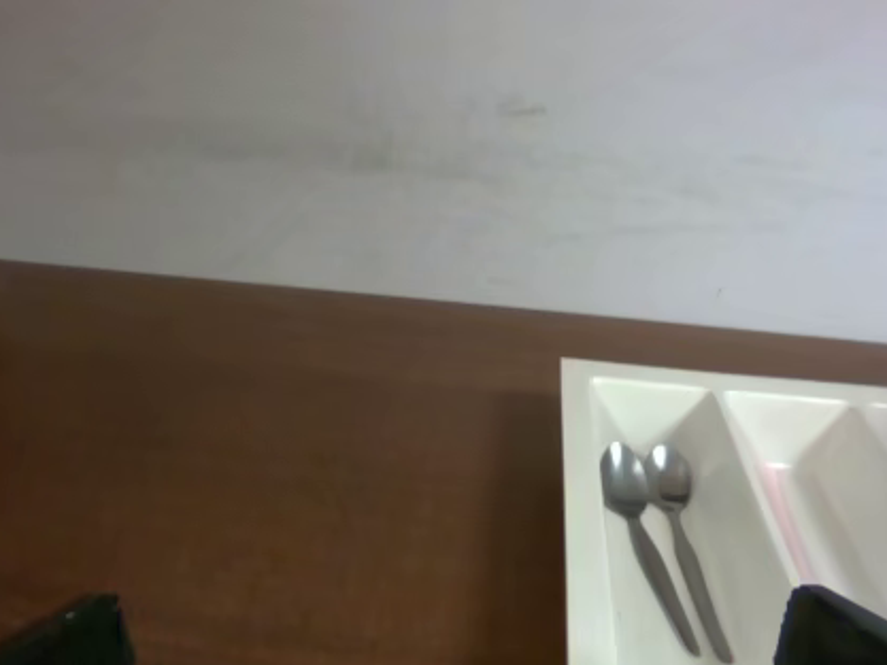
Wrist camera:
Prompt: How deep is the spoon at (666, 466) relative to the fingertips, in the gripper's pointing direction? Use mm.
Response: Approx. 270 mm.

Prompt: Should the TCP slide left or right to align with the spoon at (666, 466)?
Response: Right, as far as I can tell.

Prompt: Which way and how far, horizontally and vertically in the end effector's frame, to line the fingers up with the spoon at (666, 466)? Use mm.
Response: The gripper should go 121 mm right and 148 mm down.

